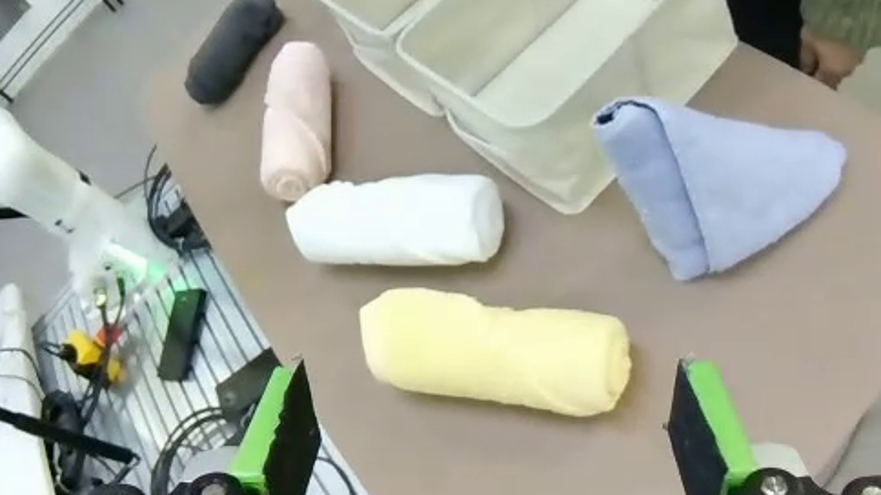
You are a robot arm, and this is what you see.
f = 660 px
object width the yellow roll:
79 mm.
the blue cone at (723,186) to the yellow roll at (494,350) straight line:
221 mm.
